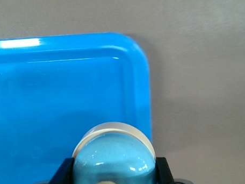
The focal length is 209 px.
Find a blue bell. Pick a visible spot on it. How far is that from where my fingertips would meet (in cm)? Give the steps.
Where the fingertips would meet: at (114, 166), depth ≈ 16.4 cm
Blue bell: at (111, 160), depth ≈ 12.7 cm
Forward = object depth - fingertip depth = 12.7 - 16.4 = -3.7 cm
Right of the fingertips ≈ 0.0 cm
Down from the fingertips ≈ -1.7 cm
Total distance = √(forward² + right² + down²) = √((-3.7)² + 0.0² + (-1.7)²) = 4.1 cm
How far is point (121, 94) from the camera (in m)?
0.234
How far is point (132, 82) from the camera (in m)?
0.211
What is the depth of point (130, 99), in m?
0.223
